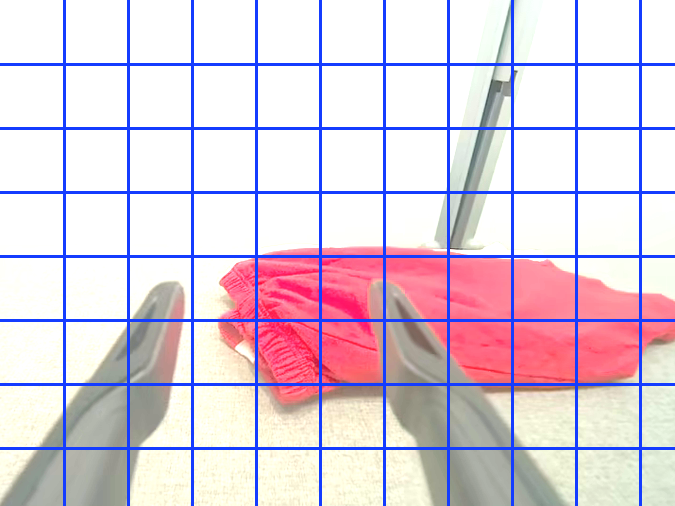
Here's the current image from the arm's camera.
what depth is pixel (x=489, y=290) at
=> Somewhere near 13.5 inches.
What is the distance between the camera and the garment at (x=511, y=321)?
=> That's 10.7 inches.
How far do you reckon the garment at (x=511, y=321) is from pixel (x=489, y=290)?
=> I'd say 2.8 inches.
